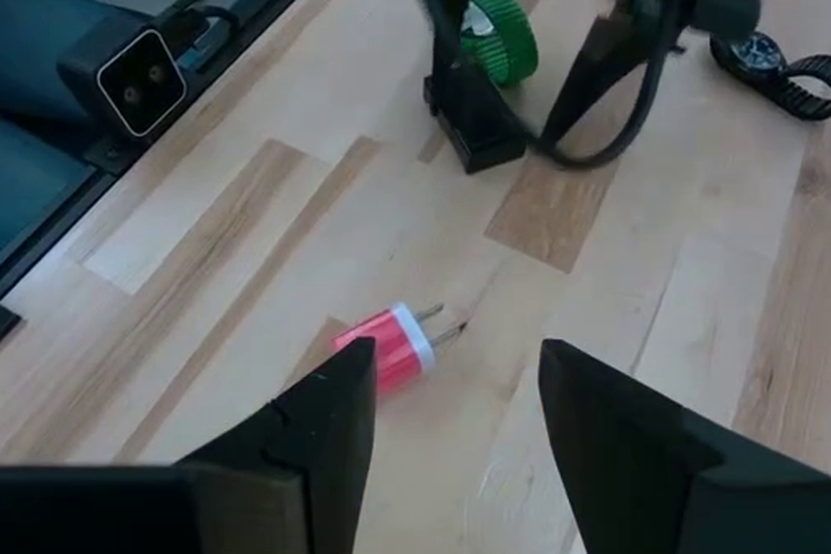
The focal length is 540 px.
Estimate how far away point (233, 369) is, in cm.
23.7
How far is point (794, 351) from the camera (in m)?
0.241
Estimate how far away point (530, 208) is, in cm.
27.7
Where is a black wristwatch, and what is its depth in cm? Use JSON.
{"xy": [753, 59], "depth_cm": 30.7}
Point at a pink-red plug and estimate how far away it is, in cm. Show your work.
Position in the image: (392, 326)
Endpoints: (385, 310), (422, 374)
Size in pixels = √((422 - 385)² + (374 - 310)²) = 74 px
True size ≈ 3.0 cm
Distance from the camera = focal length × true size / size in pixels = 540 × 3.0 / 74 = 21.9 cm
